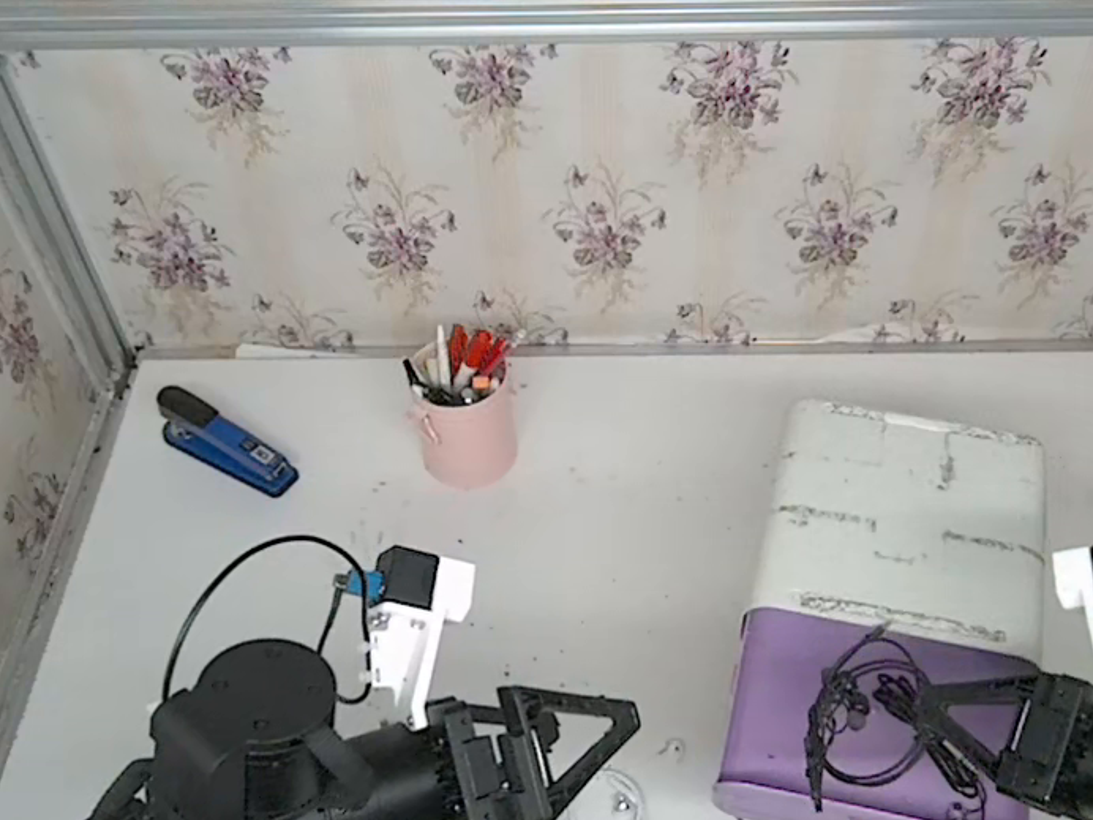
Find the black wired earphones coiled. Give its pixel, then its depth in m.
(956, 786), 0.770 m
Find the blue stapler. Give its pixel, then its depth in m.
(218, 444), 1.109 m
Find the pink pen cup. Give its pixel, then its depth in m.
(463, 443), 1.056 m
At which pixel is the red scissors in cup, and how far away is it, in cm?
(466, 353), 108.1 cm
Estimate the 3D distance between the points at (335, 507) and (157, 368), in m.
0.302
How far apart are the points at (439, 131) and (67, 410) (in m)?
0.491
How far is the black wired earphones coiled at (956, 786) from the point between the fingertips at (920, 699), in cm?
15.2
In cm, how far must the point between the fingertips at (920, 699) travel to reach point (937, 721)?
2.0
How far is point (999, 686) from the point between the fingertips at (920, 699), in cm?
5.2
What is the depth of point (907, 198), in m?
1.142
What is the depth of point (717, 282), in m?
1.214
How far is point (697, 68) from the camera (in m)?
1.039
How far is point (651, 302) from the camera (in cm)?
123.5
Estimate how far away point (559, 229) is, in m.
1.164
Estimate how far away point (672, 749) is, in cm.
93.5
